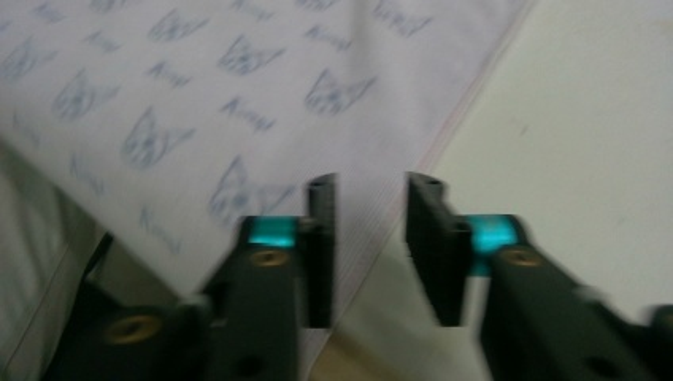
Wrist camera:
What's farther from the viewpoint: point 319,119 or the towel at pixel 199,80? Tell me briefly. Farther: the towel at pixel 199,80
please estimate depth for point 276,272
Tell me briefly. About 6.3 centimeters from the camera.
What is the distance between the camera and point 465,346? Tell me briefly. That's 8.9 centimeters.
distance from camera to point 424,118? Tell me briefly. It's 14.0 centimeters away.
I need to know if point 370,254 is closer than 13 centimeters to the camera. yes
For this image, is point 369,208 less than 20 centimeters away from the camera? yes
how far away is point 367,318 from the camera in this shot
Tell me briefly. That's 10.8 centimeters.
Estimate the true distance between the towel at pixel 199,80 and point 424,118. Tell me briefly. 10.4 centimeters
